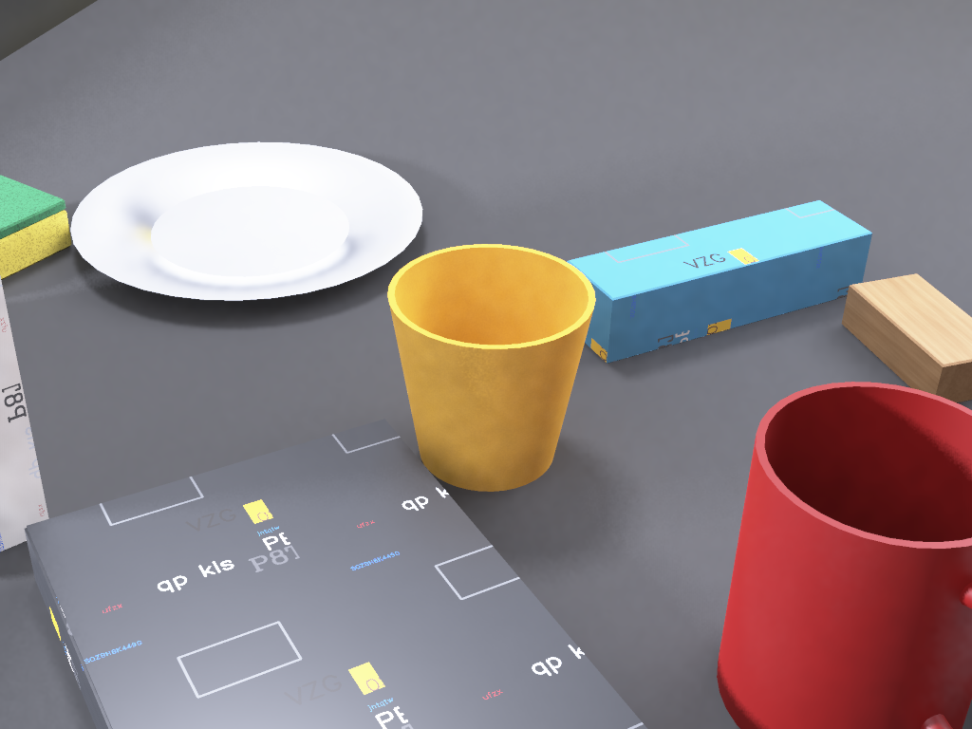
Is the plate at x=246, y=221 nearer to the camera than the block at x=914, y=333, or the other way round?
The block
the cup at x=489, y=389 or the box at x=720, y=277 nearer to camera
The cup
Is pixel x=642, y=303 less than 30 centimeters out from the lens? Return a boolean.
False
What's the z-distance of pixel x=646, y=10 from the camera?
116.2 centimeters
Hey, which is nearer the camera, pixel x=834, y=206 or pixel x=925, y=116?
Pixel x=834, y=206
